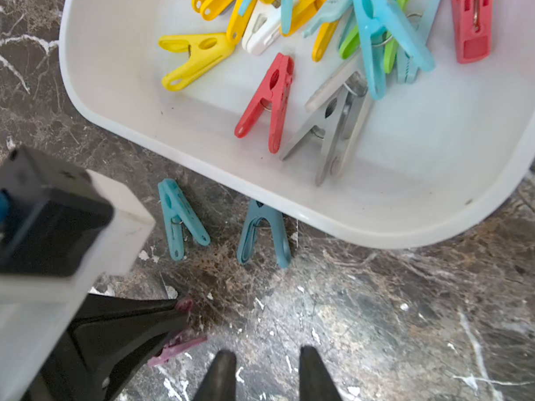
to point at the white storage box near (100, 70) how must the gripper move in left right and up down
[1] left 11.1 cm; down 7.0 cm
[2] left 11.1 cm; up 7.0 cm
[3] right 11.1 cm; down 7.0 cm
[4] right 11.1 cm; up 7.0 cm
2
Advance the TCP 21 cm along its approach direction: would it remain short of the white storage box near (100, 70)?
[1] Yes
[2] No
2
